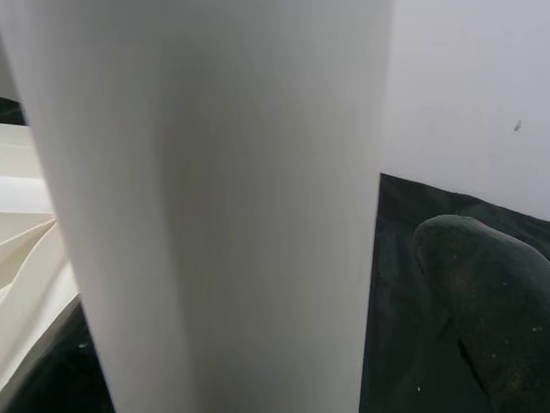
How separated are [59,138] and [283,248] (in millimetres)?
59

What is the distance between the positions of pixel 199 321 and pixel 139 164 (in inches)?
1.15

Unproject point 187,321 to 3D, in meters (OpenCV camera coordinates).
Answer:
(-0.015, 0.020, 0.066)

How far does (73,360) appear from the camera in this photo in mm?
62

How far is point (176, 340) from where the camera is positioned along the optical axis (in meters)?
0.07

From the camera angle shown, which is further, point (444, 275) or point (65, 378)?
point (444, 275)

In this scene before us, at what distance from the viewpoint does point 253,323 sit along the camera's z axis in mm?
65

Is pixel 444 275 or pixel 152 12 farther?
pixel 444 275

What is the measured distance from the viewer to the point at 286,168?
2.74 inches

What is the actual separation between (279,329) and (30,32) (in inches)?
3.29

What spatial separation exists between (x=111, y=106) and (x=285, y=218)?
0.121ft

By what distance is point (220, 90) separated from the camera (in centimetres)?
6.0

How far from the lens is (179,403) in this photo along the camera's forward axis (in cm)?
7.0

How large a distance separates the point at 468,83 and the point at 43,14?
0.36 meters

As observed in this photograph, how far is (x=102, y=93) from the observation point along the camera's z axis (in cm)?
6.6

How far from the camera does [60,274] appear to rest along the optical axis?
0.25m

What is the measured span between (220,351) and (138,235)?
2.7 centimetres

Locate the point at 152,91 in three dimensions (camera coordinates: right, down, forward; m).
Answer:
(-0.020, -0.019, 0.061)

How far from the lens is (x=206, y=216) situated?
6.3 cm

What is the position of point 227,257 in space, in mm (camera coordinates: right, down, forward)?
(-8, 8, 63)
